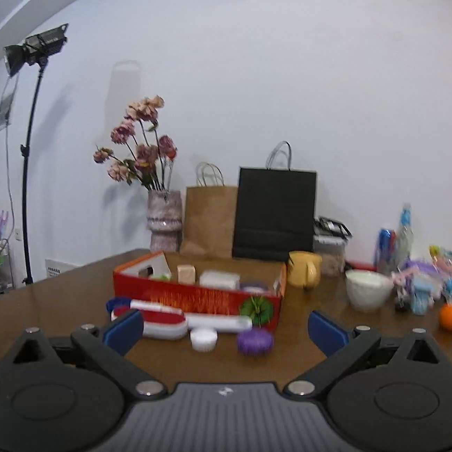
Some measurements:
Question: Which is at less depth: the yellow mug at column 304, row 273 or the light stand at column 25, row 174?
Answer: The yellow mug.

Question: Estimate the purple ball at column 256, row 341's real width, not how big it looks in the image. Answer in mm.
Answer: 55 millimeters.

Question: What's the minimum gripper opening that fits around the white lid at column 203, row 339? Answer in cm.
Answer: 4.1 centimeters.

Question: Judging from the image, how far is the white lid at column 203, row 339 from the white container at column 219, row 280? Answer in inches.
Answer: 8.9 inches.

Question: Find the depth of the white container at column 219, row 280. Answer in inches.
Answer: 23.1 inches.

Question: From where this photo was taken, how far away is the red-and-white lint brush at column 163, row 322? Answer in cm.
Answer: 39.4 centimeters.

